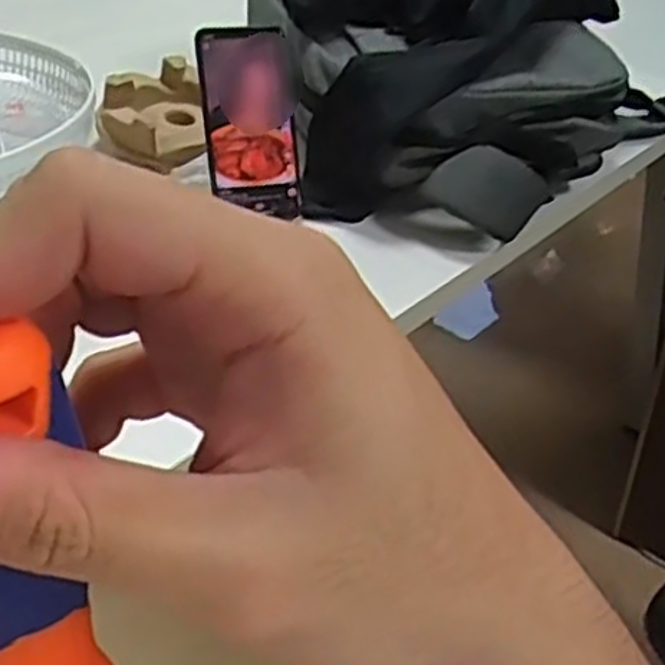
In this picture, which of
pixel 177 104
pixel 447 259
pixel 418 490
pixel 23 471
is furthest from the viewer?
pixel 177 104

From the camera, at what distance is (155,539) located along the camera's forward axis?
15.7cm

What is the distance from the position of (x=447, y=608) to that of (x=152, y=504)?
6.3cm

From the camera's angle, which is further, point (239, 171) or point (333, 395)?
point (239, 171)

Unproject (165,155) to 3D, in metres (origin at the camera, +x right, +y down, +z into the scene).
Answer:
(-0.158, -0.167, 0.891)

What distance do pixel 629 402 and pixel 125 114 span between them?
1144 mm

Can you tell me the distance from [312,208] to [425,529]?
2.262 feet

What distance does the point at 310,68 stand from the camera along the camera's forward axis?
0.869 meters

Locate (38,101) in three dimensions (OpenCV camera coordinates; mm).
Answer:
(-278, -219, 892)

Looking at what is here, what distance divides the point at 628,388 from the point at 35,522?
164.1 centimetres

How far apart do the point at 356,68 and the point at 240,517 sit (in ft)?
2.287

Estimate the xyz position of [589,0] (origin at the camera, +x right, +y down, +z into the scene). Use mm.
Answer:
(248, -320, 898)

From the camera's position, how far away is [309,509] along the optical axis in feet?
0.543

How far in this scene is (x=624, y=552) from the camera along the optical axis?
1.473m

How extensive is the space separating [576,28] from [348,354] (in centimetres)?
81.8

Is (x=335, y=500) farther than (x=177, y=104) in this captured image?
No

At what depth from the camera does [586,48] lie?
0.889 m

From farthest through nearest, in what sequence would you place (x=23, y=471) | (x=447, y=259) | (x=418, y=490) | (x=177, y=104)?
1. (x=177, y=104)
2. (x=447, y=259)
3. (x=418, y=490)
4. (x=23, y=471)

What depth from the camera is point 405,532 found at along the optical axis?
17.3cm

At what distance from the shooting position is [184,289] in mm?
166

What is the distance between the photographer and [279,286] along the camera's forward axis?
0.544ft

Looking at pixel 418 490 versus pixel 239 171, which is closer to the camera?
pixel 418 490

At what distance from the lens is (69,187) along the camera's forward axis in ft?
0.513
